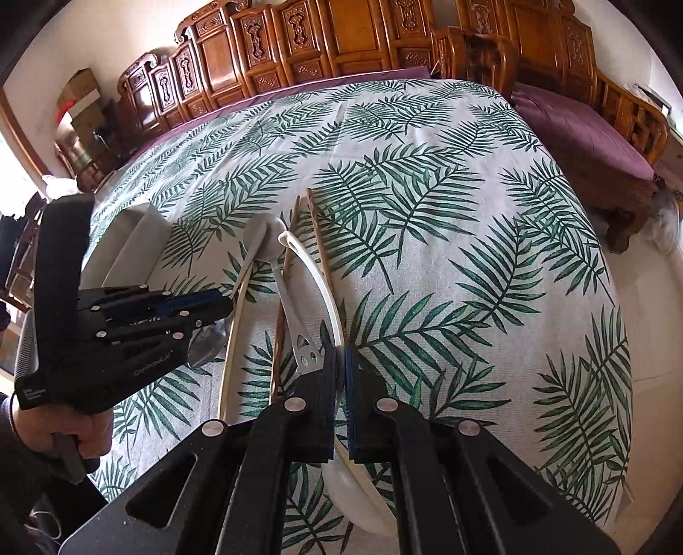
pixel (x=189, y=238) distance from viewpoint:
280mm
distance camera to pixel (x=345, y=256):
212mm
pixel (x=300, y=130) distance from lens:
362mm
